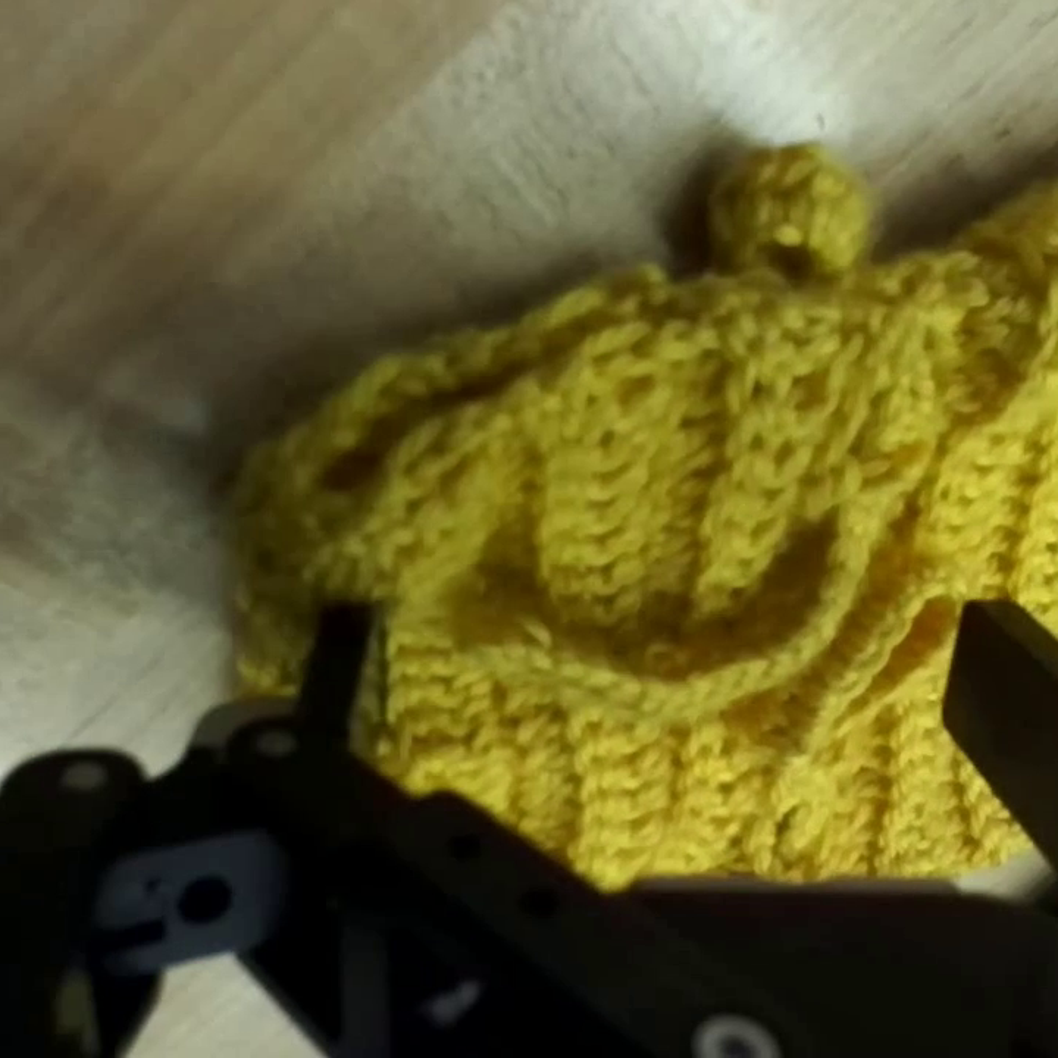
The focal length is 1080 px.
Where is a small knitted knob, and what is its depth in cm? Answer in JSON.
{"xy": [791, 210], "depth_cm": 14.2}
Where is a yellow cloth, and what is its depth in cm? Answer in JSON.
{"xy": [673, 497], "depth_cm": 15.3}
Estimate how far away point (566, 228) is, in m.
0.145
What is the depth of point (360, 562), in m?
0.135
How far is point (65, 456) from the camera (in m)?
0.133
